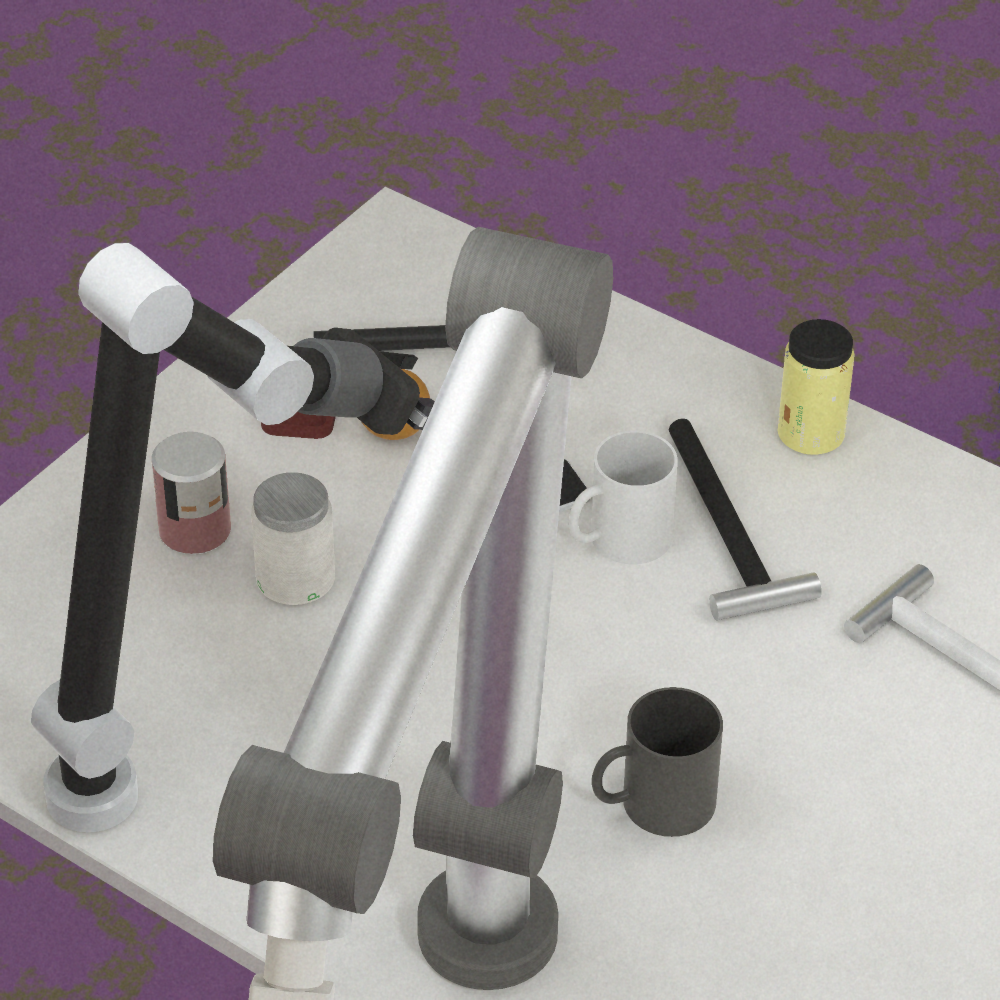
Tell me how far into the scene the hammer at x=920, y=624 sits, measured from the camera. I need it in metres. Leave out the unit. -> 2.91
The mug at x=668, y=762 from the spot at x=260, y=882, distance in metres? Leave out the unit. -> 0.70
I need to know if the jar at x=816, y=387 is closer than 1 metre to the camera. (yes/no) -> No
